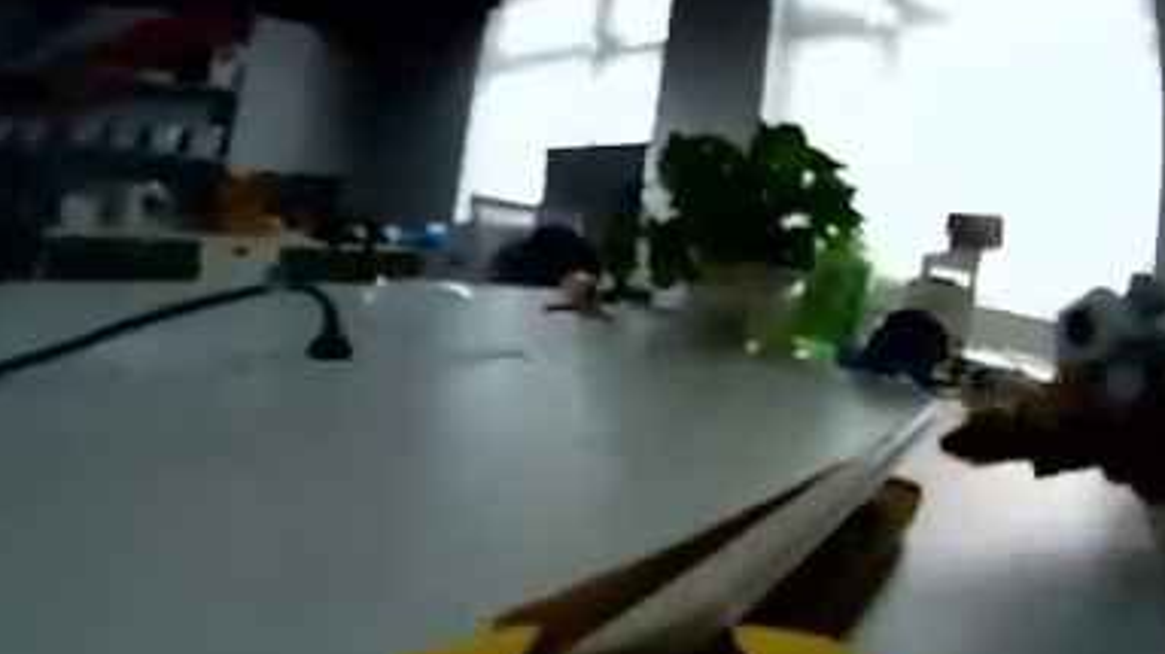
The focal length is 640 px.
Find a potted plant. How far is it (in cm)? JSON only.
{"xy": [752, 208], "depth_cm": 97.6}
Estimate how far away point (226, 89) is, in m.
3.767
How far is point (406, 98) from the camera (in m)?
4.663
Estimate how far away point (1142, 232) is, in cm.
174.5
